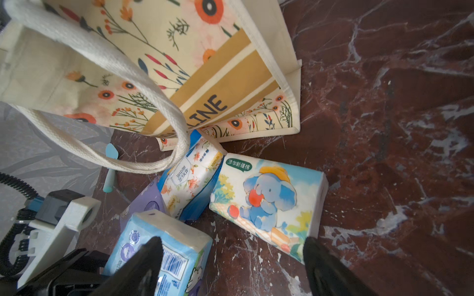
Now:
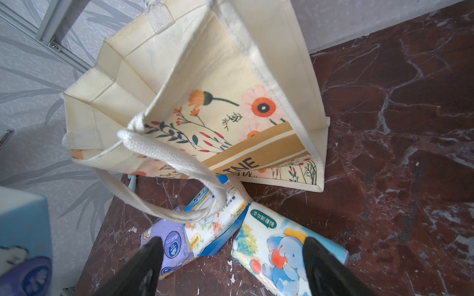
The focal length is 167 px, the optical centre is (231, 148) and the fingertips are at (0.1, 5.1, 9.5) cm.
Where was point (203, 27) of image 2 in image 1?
out of view
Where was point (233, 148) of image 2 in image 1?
[192, 80]
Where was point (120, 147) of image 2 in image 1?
[26, 42]
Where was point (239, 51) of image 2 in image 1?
out of view
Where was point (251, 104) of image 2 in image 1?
[194, 1]
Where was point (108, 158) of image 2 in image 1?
[21, 72]
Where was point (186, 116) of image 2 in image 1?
[115, 18]
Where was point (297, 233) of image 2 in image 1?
[273, 169]
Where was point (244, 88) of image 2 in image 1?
out of view
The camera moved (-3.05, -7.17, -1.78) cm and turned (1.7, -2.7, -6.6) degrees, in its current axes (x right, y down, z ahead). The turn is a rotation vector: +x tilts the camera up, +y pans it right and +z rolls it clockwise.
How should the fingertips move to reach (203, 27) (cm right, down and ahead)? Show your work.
Same point in image 1: out of view, so can't triangulate
Estimated depth ≈ 9.3 cm
Right of the camera ≈ -1.6 cm
Down from the camera ≈ -6.4 cm
Offset = (right, down, depth) - fingertips = (-1.6, -6.4, 9.3) - (0.1, 5.1, 9.5) = (-1.7, -11.5, -0.2) cm
Between the fingers? no
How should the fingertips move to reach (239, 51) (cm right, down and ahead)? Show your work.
Same point in image 1: out of view, so can't triangulate
Estimated depth ≈ 11.2 cm
Right of the camera ≈ 0.5 cm
Down from the camera ≈ -6.1 cm
Offset = (right, down, depth) - fingertips = (0.5, -6.1, 11.2) - (0.1, 5.1, 9.5) = (0.4, -11.2, 1.7) cm
Between the fingers? no
